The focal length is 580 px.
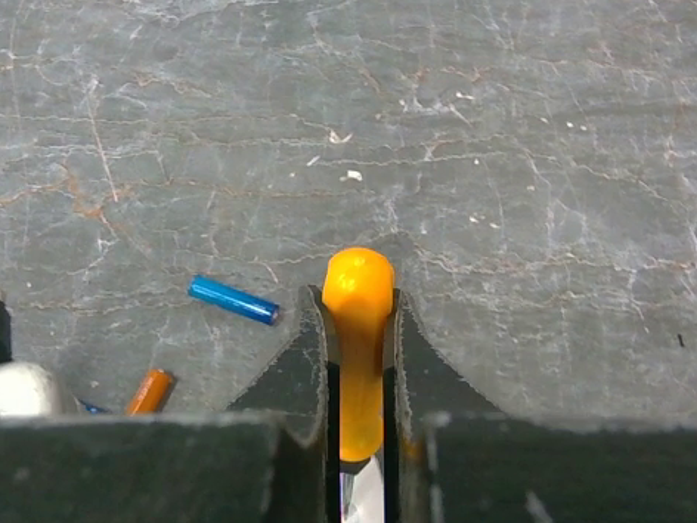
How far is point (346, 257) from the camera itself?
5.00 inches

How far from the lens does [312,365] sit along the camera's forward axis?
4.05 inches

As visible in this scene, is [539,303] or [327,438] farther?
[539,303]

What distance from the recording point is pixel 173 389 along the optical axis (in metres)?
0.262

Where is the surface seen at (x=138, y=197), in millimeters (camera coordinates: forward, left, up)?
(299, 107, 33)

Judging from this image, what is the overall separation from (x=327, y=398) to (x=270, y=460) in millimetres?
50

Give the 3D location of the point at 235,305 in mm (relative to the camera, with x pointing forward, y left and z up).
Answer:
(264, 51, -19)

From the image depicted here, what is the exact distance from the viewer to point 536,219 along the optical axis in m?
0.279

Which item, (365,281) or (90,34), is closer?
(365,281)

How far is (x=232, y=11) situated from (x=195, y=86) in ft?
0.188

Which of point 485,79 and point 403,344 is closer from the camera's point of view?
point 403,344

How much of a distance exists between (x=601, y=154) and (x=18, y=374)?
0.276m

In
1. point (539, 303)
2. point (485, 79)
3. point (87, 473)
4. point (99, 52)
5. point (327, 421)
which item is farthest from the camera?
point (99, 52)

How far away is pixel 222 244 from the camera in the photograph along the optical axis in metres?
0.286

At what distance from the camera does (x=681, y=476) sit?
0.106 feet

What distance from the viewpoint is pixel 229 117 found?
313mm

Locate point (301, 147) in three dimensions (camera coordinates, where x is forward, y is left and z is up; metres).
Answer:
(0.303, 0.024, 0.060)

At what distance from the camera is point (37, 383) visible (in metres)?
0.099

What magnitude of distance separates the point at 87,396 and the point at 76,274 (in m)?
0.061

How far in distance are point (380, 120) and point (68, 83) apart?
0.179 metres

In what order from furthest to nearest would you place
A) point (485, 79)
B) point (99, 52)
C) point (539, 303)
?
1. point (99, 52)
2. point (485, 79)
3. point (539, 303)

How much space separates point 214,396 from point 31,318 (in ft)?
0.323

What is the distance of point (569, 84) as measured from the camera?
30.6cm
